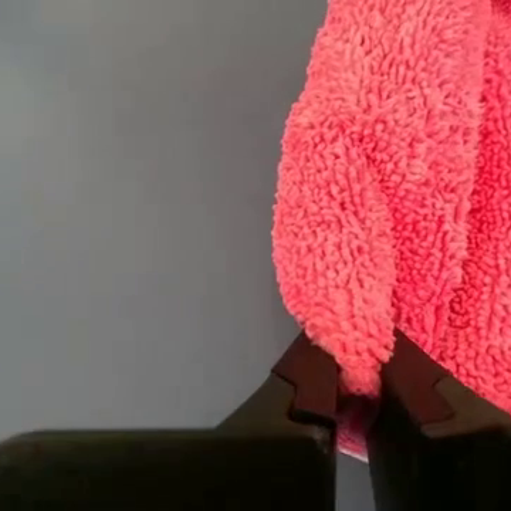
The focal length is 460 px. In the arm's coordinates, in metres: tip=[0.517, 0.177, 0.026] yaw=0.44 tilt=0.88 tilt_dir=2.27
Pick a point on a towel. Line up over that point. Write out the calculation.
Towel: at (354, 341)
Going straight down, the gripper lands at: (340, 335)
Offset right in the picture ~ 0.008 m
Offset up in the picture ~ -0.009 m
Picture right, in the arm's axes = (cos(yaw), sin(yaw)) = (cos(0.44), sin(0.44)) = (0.905, 0.426)
Picture up, in the arm's axes = (-sin(yaw), cos(yaw)) = (-0.426, 0.905)
Move = offset right * picture right + offset up * picture up = 0.008 * (0.905, 0.426) + (-0.009) * (-0.426, 0.905) = (0.011, -0.005) m
Target = tip + move = (0.517, 0.177) + (0.011, -0.005) = (0.528, 0.172) m
Distance to move = sqrt(0.011**2 + (-0.005)**2) = 0.012 m
Lined up to begin with (within 0.02 m)? 0.012 < 0.02, so yes
